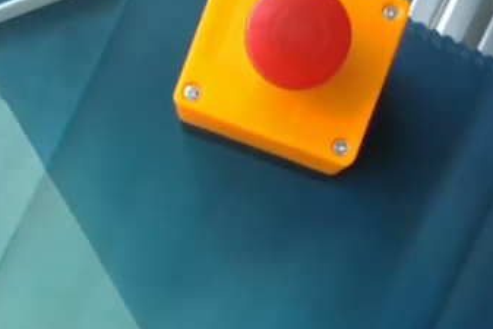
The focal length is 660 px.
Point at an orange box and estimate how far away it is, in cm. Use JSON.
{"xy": [303, 126], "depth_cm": 26.4}
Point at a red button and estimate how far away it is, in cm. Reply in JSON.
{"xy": [297, 38], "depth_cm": 24.2}
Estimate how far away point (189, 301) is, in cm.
32.6
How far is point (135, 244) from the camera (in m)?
0.33
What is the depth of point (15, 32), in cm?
32.7
